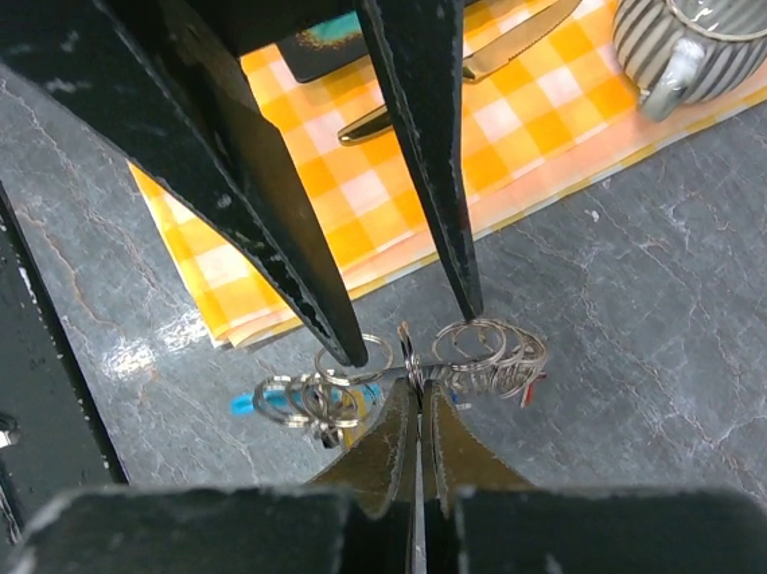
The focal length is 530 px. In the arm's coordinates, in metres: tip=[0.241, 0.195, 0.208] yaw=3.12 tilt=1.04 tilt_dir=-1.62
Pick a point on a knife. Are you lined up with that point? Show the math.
Knife: pixel (516, 41)
Going straight down, the gripper lands at: (408, 405)
Gap right in the picture: about 0.075 m
Gap up in the picture: about 0.255 m
Picture right, in the arm's axes = (cos(yaw), sin(yaw)) = (cos(3.12), sin(3.12)) = (-1.000, 0.022)
Picture up, in the arm's axes = (-sin(yaw), cos(yaw)) = (-0.022, -1.000)
Move = gap right * picture right + gap up * picture up = 0.075 * (-1.000, 0.022) + 0.255 * (-0.022, -1.000) = (-0.081, -0.253) m
Target = tip + move = (0.241, 0.195) + (-0.081, -0.253) = (0.160, -0.058) m
Length of the move = sqrt((-0.081)^2 + (-0.253)^2) = 0.266 m
Lined up (within 0.02 m)? 0.266 >= 0.02, so no
